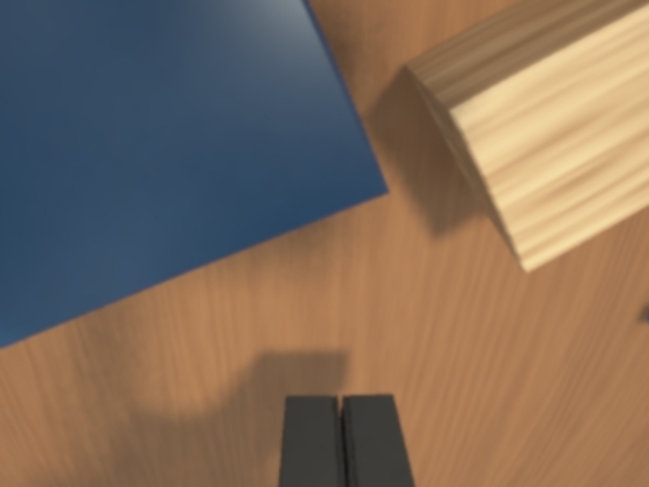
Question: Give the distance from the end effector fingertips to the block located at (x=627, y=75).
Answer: 7.3 cm

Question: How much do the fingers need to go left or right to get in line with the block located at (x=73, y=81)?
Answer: Left: 2.8 cm

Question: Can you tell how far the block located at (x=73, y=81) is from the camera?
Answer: 4.1 cm

